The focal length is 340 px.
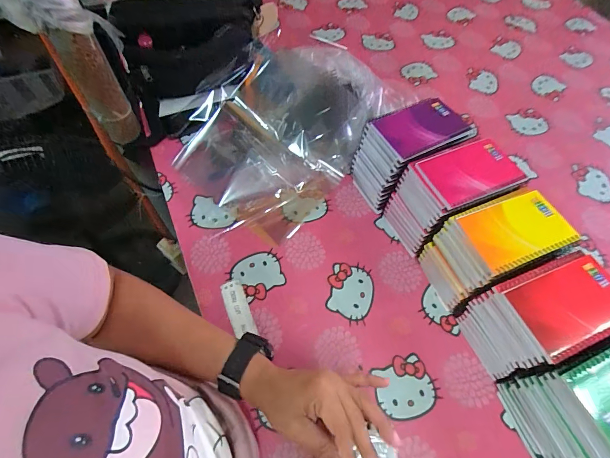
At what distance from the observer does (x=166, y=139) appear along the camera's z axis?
646 millimetres

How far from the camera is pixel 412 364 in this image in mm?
462

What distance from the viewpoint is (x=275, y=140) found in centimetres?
62.6

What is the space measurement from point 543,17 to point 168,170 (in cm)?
103.4

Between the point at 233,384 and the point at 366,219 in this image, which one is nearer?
the point at 233,384

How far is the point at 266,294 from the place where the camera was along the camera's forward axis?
508mm

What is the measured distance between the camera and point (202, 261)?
53.5cm

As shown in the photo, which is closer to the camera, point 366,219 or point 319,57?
point 366,219

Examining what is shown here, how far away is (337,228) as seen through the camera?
568 millimetres

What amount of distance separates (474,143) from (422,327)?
28.0 cm

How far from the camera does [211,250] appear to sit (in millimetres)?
543

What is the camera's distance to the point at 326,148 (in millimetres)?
609

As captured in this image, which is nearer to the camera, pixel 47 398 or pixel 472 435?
pixel 47 398

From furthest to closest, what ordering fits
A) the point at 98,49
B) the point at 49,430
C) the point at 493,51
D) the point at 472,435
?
the point at 493,51
the point at 98,49
the point at 472,435
the point at 49,430

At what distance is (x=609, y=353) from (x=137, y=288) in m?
0.498

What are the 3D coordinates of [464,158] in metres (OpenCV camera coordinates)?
(0.226, -0.100, 0.476)

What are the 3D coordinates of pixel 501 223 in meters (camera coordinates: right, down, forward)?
(0.244, -0.007, 0.418)

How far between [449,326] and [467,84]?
0.568m

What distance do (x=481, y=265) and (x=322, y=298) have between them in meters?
0.221

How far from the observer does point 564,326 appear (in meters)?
0.364

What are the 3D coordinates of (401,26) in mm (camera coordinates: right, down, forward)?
(247, -519, 863)

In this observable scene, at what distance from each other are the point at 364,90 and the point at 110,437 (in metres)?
0.645

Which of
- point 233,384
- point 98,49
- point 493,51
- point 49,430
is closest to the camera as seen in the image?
point 49,430
